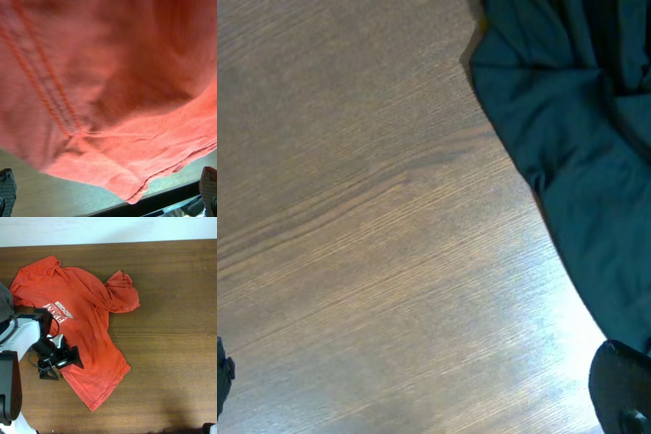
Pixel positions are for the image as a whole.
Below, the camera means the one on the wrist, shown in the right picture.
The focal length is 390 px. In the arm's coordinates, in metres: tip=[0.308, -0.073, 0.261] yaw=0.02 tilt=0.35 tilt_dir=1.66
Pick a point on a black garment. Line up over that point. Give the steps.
Black garment: at (630, 181)
Where the gripper would land: (418, 231)
Offset right in the image ≈ 0.183 m
Offset up in the image ≈ 0.046 m
Image right, in the arm's axes = (cos(yaw), sin(yaw)) = (cos(0.02), sin(0.02)) = (1.000, 0.020)
Image up, in the arm's axes = (-sin(yaw), cos(yaw)) = (-0.020, 1.000)
Move = offset right × image right + offset up × image up = 0.183 × (1.000, 0.020) + 0.046 × (-0.020, 1.000) = (0.182, 0.050) m
New position = tip + move = (0.308, -0.073) + (0.182, 0.050) = (0.490, -0.023) m
Distance to move = √(0.182² + 0.050²) = 0.189 m
Lined up before moving (within 0.02 m)? 0.189 ≥ 0.02, so no
